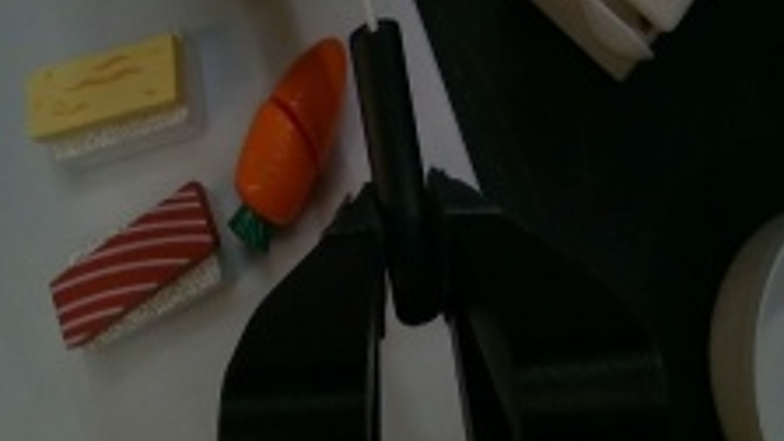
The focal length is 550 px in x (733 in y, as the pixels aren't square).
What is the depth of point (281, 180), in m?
0.26
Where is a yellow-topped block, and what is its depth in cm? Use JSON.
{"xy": [145, 78], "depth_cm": 27.0}
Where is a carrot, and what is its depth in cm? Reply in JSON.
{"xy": [288, 145], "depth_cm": 25.5}
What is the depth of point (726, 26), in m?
0.27
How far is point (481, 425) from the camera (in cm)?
10.9
